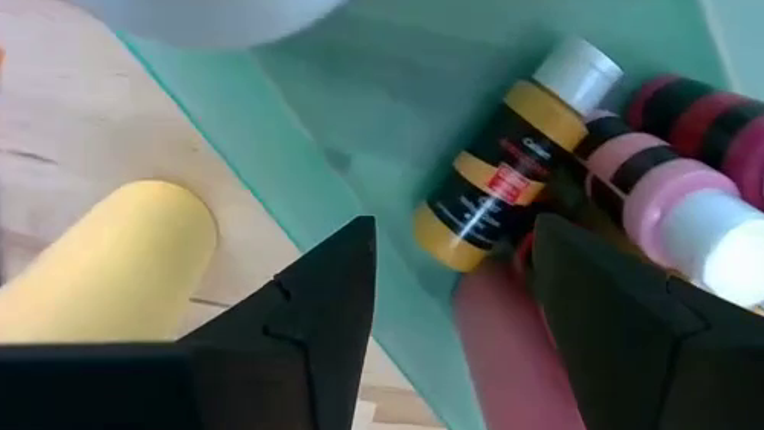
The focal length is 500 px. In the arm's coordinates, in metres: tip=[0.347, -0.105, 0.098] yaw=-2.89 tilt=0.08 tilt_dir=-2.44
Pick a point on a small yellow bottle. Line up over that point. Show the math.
Small yellow bottle: at (506, 175)
Going straight down, the gripper lands at: (427, 120)
Gap right in the picture ≈ 0.027 m
Gap up in the picture ≈ -0.012 m
Picture right, in the arm's axes = (cos(yaw), sin(yaw)) = (cos(-2.89), sin(-2.89)) = (-0.969, -0.249)
Picture up, in the arm's axes = (-sin(yaw), cos(yaw)) = (0.249, -0.969)
Move = gap right · picture right + gap up · picture up = 0.027 · (-0.969, -0.249) + (-0.012) · (0.249, -0.969) = (-0.029, 0.005) m
New position = tip + move = (0.347, -0.105) + (-0.029, 0.005) = (0.318, -0.100) m
Length of the move = √((-0.029)² + 0.005²) = 0.029 m
Lined up before the move (within 0.02 m)? 0.029 ≥ 0.02, so no
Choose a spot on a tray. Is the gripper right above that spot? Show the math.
Tray: at (390, 83)
Going straight down, the gripper lands at: (427, 120)
Gap right in the picture ≈ -0.015 m
Gap up in the picture ≈ 0.016 m
Picture right, in the arm's axes = (cos(yaw), sin(yaw)) = (cos(-2.89), sin(-2.89)) = (-0.969, -0.249)
Picture up, in the arm's axes = (-sin(yaw), cos(yaw)) = (0.249, -0.969)
Move = gap right · picture right + gap up · picture up = -0.015 · (-0.969, -0.249) + 0.016 · (0.249, -0.969) = (0.019, -0.012) m
New position = tip + move = (0.347, -0.105) + (0.019, -0.012) = (0.366, -0.117) m
Length of the move = √(0.019² + (-0.012)²) = 0.022 m
Lined up (within 0.02 m)? 0.022 ≥ 0.02, so no
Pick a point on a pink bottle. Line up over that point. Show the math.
Pink bottle: at (683, 215)
Going straight down, the gripper lands at: (427, 120)
Gap right in the picture ≈ 0.064 m
Gap up in the picture ≈ -0.006 m
Picture right, in the arm's axes = (cos(yaw), sin(yaw)) = (cos(-2.89), sin(-2.89)) = (-0.969, -0.249)
Picture up, in the arm's axes = (-sin(yaw), cos(yaw)) = (0.249, -0.969)
Move = gap right · picture right + gap up · picture up = 0.064 · (-0.969, -0.249) + (-0.006) · (0.249, -0.969) = (-0.064, -0.010) m
New position = tip + move = (0.347, -0.105) + (-0.064, -0.010) = (0.283, -0.115) m
Length of the move = √((-0.064)² + (-0.010)²) = 0.065 m
Lined up before the move (within 0.02 m)? 0.065 ≥ 0.02, so no
